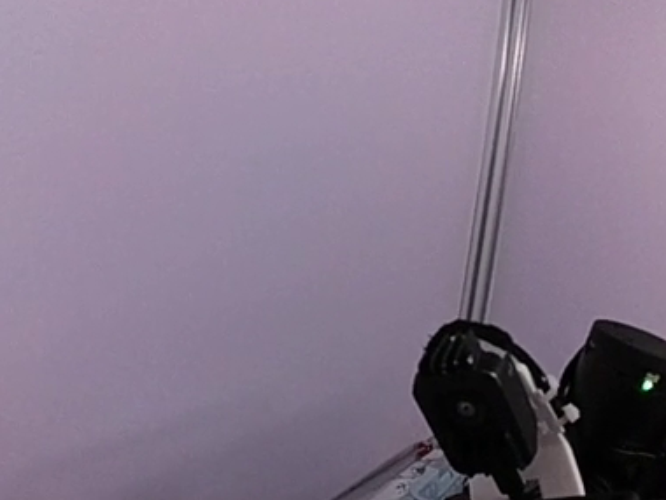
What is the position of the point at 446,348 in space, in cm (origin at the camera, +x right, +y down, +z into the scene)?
(4.1, 3.6, 21.5)

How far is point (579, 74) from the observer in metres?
0.743

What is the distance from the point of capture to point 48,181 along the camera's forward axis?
0.347 m

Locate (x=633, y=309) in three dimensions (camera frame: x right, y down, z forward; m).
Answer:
(0.397, 0.076, 0.719)

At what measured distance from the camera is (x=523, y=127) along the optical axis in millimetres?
801

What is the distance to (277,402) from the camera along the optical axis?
562mm

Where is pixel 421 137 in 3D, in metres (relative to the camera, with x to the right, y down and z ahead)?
(0.101, -0.130, 0.678)

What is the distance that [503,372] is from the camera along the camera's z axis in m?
0.203

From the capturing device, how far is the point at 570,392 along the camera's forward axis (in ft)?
0.922

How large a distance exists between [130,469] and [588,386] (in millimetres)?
345

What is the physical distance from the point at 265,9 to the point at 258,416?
0.360 metres

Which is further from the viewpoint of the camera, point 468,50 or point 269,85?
point 468,50

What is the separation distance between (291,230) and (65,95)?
24.7 centimetres

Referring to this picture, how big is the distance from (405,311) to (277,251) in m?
0.250

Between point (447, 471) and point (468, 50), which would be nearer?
point (447, 471)

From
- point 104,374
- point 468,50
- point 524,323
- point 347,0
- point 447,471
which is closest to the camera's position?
point 104,374

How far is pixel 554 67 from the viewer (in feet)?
2.509

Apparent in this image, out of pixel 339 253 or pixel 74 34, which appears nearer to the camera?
pixel 74 34

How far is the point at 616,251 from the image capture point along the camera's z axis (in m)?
0.731

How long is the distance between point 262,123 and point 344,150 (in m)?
0.113

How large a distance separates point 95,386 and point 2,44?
23.7cm

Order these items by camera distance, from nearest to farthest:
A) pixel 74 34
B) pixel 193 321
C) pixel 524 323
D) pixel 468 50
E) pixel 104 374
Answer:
pixel 74 34 < pixel 104 374 < pixel 193 321 < pixel 468 50 < pixel 524 323

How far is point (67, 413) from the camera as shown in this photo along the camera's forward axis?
0.382 metres
